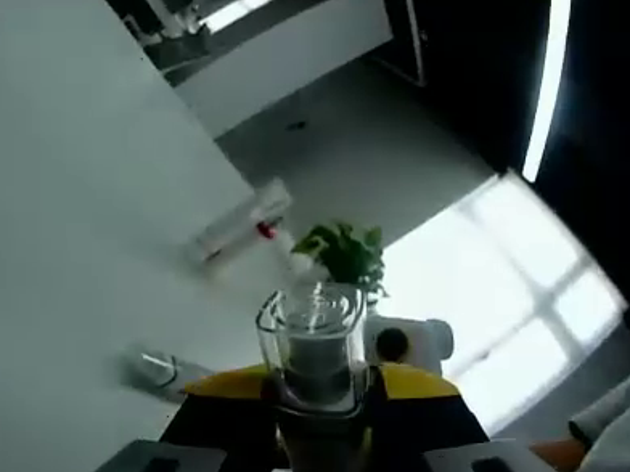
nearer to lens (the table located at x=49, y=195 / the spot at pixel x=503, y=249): The table located at x=49, y=195
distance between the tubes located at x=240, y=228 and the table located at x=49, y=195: 27.6 cm
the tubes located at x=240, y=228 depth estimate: 48.3 cm
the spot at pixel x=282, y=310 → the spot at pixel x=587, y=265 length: 314.8 cm
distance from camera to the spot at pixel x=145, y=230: 42.0 cm
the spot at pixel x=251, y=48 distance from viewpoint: 260.2 cm
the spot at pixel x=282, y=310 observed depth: 9.7 cm
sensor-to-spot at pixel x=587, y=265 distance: 221.3 cm
